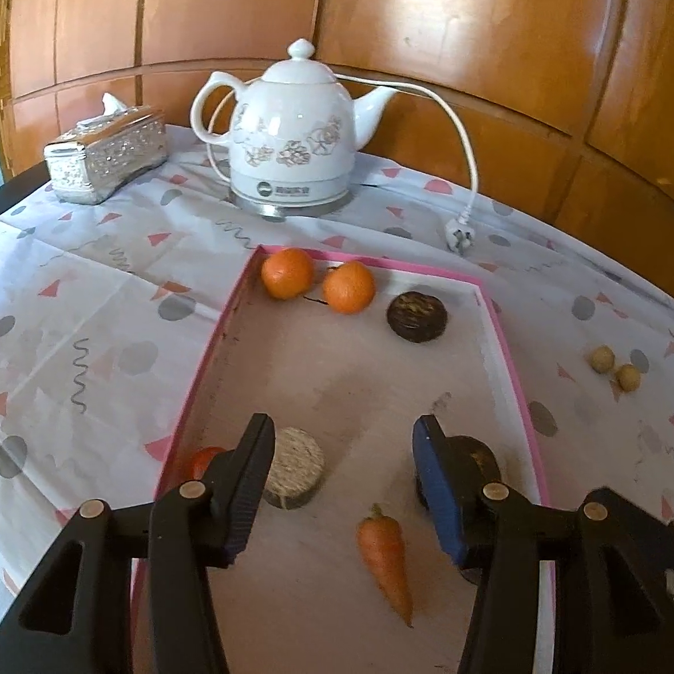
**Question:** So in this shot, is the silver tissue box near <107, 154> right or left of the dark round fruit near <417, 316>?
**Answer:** left

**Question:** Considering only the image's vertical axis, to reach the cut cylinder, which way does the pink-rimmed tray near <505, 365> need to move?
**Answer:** down

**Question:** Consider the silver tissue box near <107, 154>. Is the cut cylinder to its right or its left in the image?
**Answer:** right

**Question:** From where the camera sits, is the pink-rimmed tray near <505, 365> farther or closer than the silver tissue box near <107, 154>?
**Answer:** closer

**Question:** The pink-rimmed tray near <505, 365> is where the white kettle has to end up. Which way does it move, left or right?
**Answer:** right

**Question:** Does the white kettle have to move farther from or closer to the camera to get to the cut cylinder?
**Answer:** closer

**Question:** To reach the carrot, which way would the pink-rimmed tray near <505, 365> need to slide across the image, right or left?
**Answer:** left

